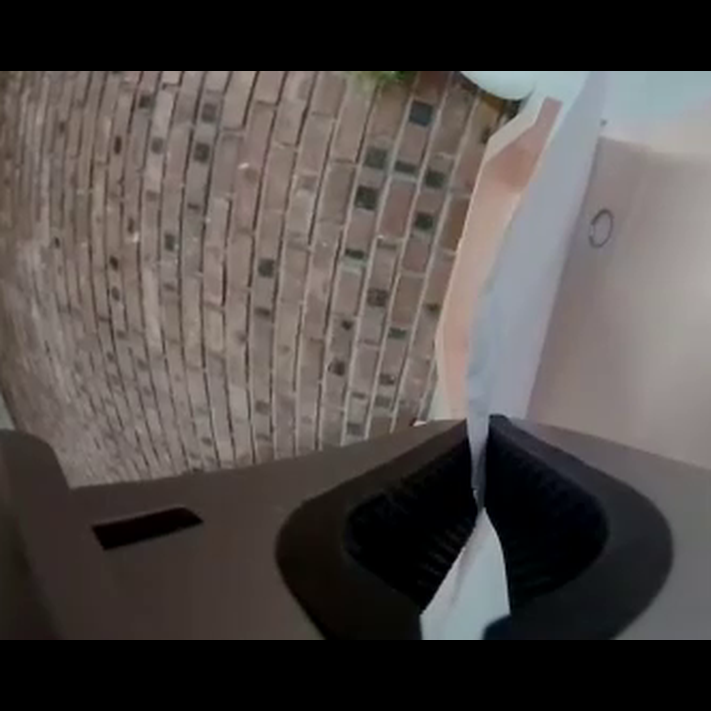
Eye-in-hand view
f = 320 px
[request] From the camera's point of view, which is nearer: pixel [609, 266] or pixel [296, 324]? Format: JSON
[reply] {"answer": "pixel [609, 266]"}
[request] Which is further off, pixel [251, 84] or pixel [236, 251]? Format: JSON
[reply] {"answer": "pixel [236, 251]"}
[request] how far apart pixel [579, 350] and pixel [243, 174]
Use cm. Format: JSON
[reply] {"answer_cm": 69.8}
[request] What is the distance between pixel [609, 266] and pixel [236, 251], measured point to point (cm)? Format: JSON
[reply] {"answer_cm": 72.6}
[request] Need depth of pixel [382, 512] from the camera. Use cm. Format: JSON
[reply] {"answer_cm": 8.0}
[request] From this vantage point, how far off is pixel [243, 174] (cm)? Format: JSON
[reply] {"answer_cm": 63.5}
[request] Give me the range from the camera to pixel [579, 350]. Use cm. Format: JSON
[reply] {"answer_cm": 20.0}
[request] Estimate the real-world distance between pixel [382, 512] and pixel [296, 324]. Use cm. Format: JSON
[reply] {"answer_cm": 72.5}
